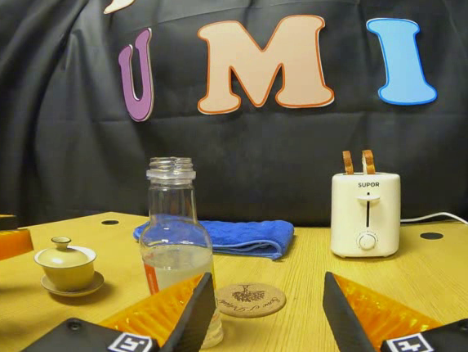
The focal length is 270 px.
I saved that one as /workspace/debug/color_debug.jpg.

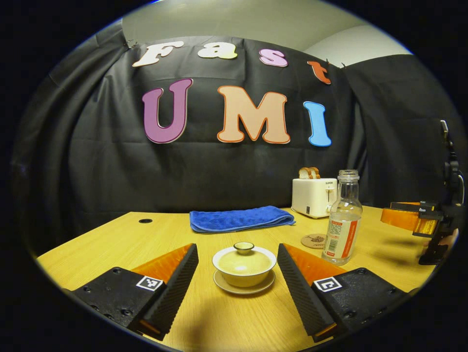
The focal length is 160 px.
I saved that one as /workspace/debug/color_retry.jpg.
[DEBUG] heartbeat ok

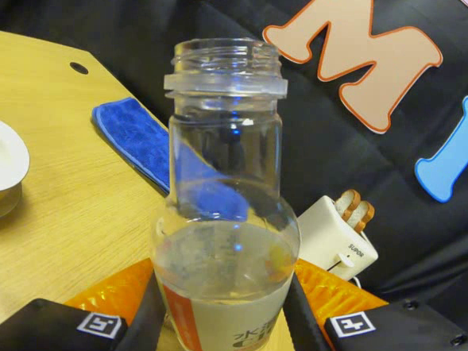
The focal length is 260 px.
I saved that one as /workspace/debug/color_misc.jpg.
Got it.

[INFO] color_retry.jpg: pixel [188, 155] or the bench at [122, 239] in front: the bench at [122, 239]
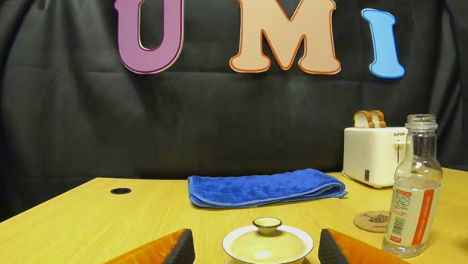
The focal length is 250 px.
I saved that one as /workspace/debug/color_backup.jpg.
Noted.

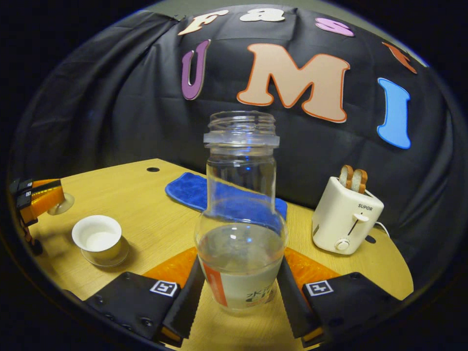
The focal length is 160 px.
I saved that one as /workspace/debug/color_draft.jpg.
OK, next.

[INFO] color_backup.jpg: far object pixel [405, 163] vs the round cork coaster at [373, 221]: the round cork coaster at [373, 221]
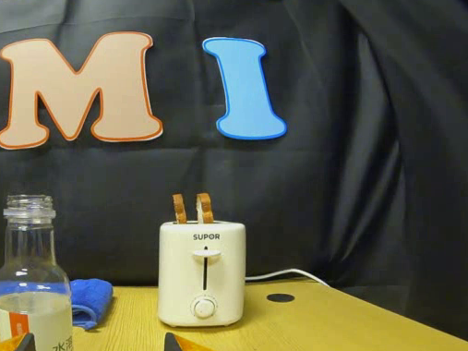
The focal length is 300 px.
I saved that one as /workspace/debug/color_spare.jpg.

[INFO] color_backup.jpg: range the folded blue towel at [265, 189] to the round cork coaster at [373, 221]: 24.4 cm
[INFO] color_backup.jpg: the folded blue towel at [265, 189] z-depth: 51.5 cm
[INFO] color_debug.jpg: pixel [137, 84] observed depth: 81.7 cm
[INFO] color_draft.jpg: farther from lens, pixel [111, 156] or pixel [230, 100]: pixel [111, 156]
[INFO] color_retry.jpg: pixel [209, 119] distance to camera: 65.5 cm
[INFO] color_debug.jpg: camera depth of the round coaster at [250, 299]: 29.1 cm
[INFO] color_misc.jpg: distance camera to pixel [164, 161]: 45.1 cm
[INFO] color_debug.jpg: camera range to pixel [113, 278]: 34.5 cm
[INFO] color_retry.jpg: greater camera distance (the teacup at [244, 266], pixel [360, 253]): pixel [360, 253]
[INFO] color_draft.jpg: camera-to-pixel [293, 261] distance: 9.9 cm
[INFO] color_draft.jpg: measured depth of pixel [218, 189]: 8.3 cm
